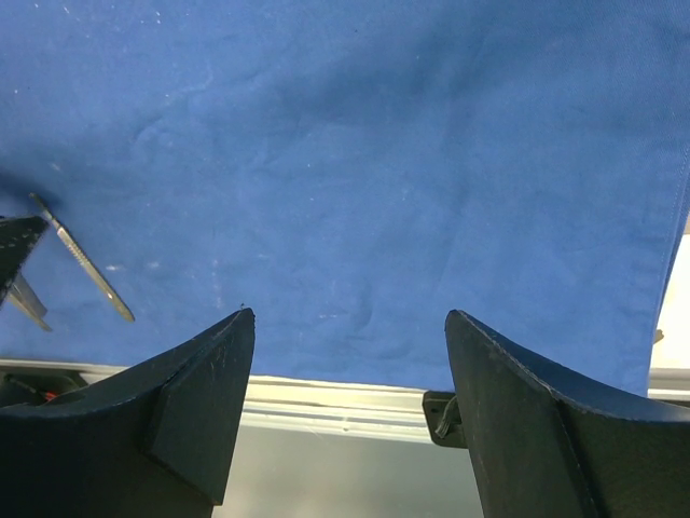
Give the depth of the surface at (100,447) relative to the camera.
About 5.9 centimetres.
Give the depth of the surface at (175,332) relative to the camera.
About 38.4 centimetres.
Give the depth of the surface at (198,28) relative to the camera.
About 20.2 centimetres.
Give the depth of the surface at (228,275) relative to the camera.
About 31.5 centimetres.
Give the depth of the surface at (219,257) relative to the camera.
About 30.5 centimetres.
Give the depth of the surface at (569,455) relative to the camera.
About 6.4 centimetres.
